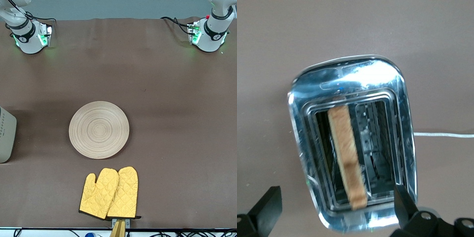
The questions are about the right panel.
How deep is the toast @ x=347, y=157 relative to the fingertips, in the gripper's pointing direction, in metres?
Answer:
0.077 m
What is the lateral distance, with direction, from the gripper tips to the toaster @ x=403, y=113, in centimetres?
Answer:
right: 7.9 cm
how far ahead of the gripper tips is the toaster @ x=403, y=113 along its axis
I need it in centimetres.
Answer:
8.5 cm
